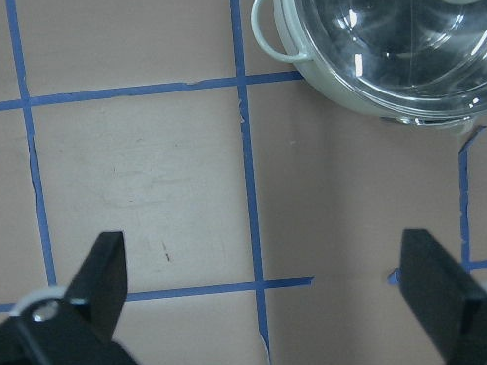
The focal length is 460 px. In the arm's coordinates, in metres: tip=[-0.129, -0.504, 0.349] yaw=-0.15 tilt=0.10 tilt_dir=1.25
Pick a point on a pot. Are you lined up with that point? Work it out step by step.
Pot: pixel (321, 63)
Spot straight below the gripper: (242, 132)
Error right in the picture ≈ 0.059 m
Error up in the picture ≈ 0.069 m
Picture right, in the arm's axes = (cos(yaw), sin(yaw)) = (cos(-0.15), sin(-0.15)) = (0.989, -0.149)
Picture up, in the arm's axes = (-sin(yaw), cos(yaw)) = (0.149, 0.989)
Move = error right * picture right + error up * picture up = 0.059 * (0.989, -0.149) + 0.069 * (0.149, 0.989) = (0.069, 0.059) m
New position = tip + move = (-0.129, -0.504) + (0.069, 0.059) = (-0.060, -0.445) m
Distance to move = sqrt(0.069^2 + 0.059^2) = 0.091 m
Lined up (within 0.02 m)? 0.091 >= 0.02, so no
